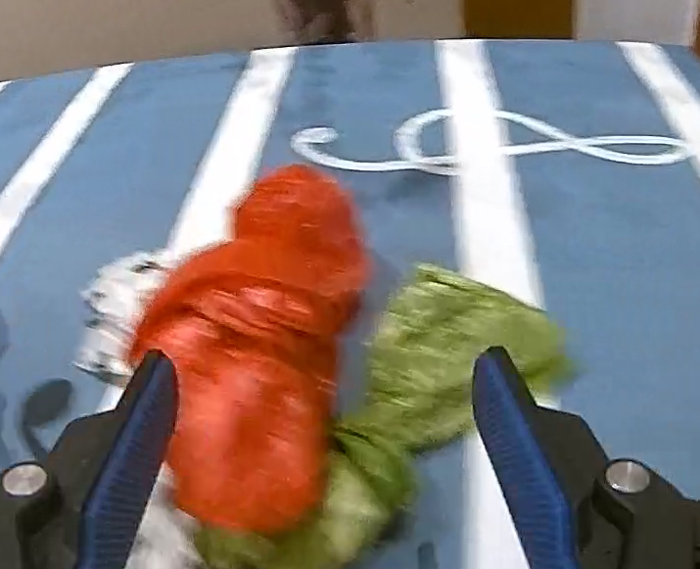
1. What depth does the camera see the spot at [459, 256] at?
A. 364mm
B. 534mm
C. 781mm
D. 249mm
D
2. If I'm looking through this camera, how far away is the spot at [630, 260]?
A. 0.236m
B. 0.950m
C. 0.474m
A
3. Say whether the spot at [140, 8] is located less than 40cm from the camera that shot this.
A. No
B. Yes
A
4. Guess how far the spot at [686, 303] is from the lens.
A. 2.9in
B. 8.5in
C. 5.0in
B
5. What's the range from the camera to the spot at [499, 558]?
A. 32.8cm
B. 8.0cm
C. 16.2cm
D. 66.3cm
C
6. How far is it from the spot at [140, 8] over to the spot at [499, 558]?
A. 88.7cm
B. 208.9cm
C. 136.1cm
A
